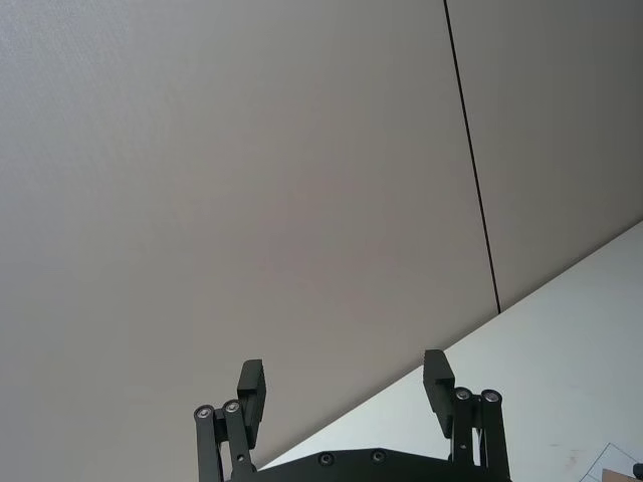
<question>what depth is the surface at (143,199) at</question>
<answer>311mm</answer>
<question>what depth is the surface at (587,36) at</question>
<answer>521mm</answer>
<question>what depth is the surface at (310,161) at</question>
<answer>371mm</answer>
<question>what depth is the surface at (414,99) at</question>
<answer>415mm</answer>
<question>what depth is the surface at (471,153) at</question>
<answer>461mm</answer>
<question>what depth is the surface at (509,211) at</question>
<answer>501mm</answer>
